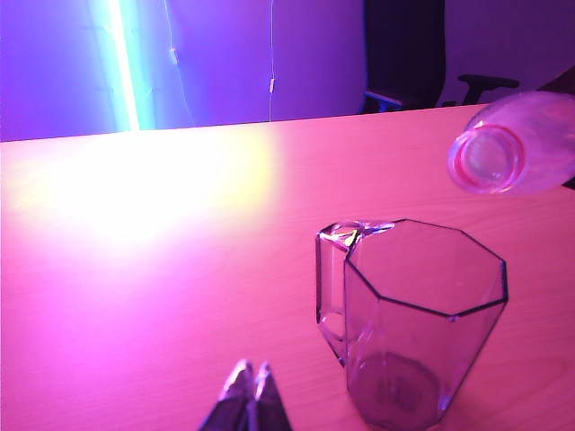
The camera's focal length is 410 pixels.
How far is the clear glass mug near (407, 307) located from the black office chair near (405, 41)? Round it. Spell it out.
one hundred sixty-seven centimetres
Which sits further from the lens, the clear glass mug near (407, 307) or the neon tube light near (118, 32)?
the neon tube light
